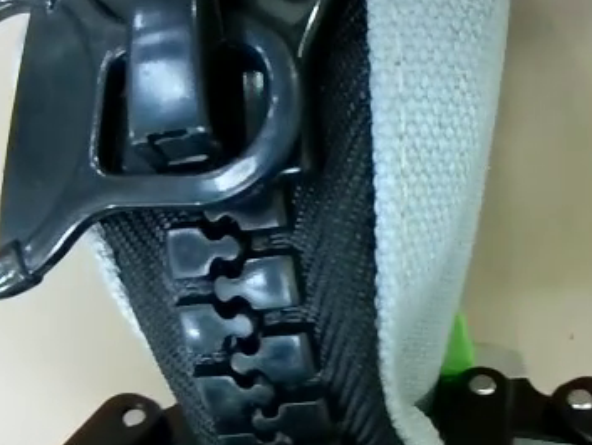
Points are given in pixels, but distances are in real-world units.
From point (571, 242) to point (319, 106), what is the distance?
0.375 feet

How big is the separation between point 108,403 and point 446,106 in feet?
0.266

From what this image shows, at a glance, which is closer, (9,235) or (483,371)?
(9,235)

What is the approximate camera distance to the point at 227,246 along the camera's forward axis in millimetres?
66

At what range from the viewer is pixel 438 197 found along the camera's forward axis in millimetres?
67

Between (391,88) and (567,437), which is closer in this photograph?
(391,88)

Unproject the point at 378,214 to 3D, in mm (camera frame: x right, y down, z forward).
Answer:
(9, -1, 66)

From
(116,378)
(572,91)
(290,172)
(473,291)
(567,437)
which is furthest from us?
(116,378)

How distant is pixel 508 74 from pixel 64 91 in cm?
10.3

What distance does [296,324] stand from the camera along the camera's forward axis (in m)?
0.068

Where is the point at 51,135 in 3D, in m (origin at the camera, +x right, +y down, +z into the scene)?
(-0.030, -0.010, 0.069)

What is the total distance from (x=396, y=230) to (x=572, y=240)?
0.105 meters

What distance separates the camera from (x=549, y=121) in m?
0.137

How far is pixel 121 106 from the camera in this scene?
67mm

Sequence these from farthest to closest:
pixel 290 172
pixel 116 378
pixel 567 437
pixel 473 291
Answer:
pixel 116 378, pixel 473 291, pixel 567 437, pixel 290 172

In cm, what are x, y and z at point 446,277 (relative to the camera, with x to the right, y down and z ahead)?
(1.9, 0.7, 7.5)

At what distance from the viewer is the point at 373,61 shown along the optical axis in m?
0.062

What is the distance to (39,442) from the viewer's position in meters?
0.234

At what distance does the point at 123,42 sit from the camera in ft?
0.213

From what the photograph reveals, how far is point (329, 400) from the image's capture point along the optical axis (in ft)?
0.233

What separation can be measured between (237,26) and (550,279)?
0.419ft

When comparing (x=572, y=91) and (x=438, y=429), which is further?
(x=572, y=91)

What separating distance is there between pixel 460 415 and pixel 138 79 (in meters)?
0.075
